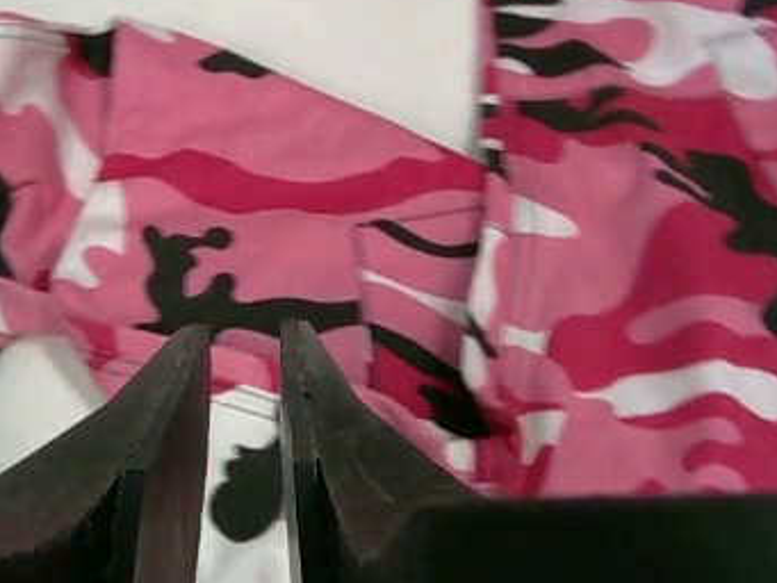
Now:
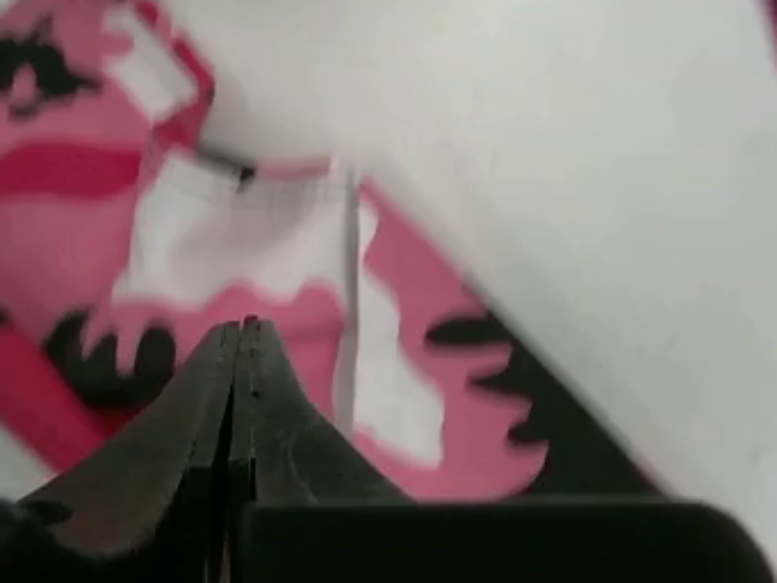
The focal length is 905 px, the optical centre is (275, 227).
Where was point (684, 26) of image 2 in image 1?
[430, 6]
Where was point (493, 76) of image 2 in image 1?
[303, 48]
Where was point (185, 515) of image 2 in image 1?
on the gripper
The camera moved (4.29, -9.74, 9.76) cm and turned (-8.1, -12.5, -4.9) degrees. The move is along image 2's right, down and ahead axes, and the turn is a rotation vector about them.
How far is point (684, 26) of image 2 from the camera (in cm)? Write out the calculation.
Same point in image 1: (430, 6)
Lens distortion: small
Corrected for the turn = (430, 6) rotated by (8.1, 12.5, 4.9) degrees = (685, -131)
Parallax in y = -131 - 26 = -157 px
Pixels from centre = -131 - 227 = -358 px
Depth = (focal length * move down - pixels from centre * move ahead) / parallax = (905 * (-9.74) - (-358) * 9.76) / (-157) = (-8814.7 - (-3494.08)) / (-157) = -5320.62 / (-157) = 33.9 cm
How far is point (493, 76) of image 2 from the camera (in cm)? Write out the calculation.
Same point in image 1: (303, 48)
Lens distortion: small
Corrected for the turn = (303, 48) rotated by (8.1, 12.5, 4.9) degrees = (533, -87)
Parallax in y = -87 - 76 = -163 px
Pixels from centre = -87 - 227 = -314 px
Depth = (focal length * move down - pixels from centre * move ahead) / parallax = (905 * (-9.74) - (-314) * 9.76) / (-163) = (-8814.7 - (-3064.64)) / (-163) = -5750.06 / (-163) = 35.3 cm
